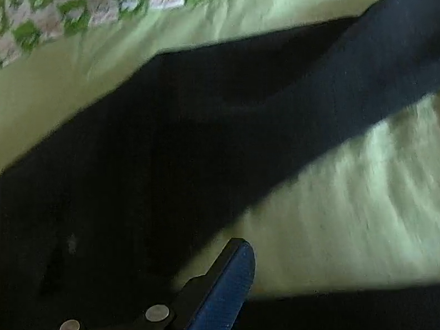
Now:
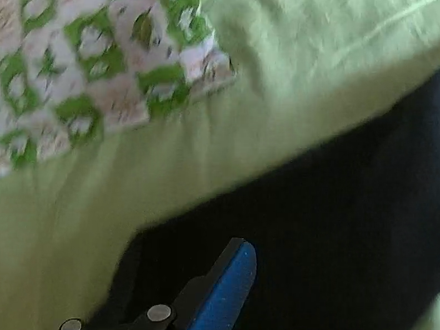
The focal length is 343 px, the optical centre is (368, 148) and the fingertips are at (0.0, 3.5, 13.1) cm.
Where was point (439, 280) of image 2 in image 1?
[375, 116]
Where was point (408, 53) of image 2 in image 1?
out of view
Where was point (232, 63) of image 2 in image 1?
out of view
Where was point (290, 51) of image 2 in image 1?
out of view
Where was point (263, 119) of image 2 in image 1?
[267, 11]
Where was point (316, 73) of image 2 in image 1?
out of view
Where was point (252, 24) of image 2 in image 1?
out of view
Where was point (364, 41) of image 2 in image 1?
out of view
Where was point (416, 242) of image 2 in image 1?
[360, 87]
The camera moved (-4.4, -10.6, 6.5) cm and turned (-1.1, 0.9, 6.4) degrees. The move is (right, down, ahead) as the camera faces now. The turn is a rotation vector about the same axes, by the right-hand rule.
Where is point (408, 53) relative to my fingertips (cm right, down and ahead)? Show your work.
Same point in image 1: out of view, so can't triangulate
Depth by eye ~ 27.2 cm
Right of the camera ~ 3.3 cm
Down from the camera ~ -7.7 cm
Offset = (right, down, depth) - fingertips = (3.3, -7.7, 27.2) - (0.0, 3.5, 13.1) = (3.3, -11.2, 14.1) cm
Between the fingers? no
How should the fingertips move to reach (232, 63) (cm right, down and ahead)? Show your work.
Same point in image 1: out of view, so can't triangulate
Depth by eye ~ 23.8 cm
Right of the camera ~ -10.2 cm
Down from the camera ~ -6.4 cm
Offset = (right, down, depth) - fingertips = (-10.2, -6.4, 23.8) - (0.0, 3.5, 13.1) = (-10.2, -9.9, 10.7) cm
Between the fingers? no
